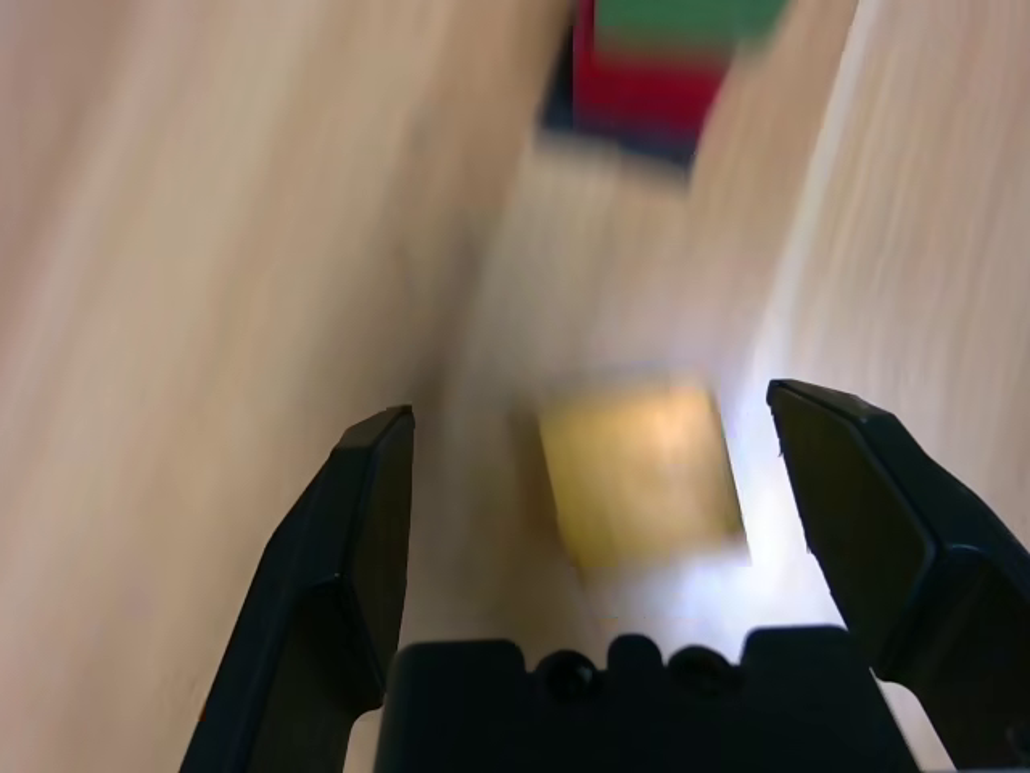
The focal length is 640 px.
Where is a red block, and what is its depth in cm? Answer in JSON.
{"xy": [620, 92], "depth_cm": 17.8}
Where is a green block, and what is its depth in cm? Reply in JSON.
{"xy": [638, 24], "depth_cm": 15.2}
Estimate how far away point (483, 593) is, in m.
0.18
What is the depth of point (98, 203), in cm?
20.3
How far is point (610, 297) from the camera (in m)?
0.19
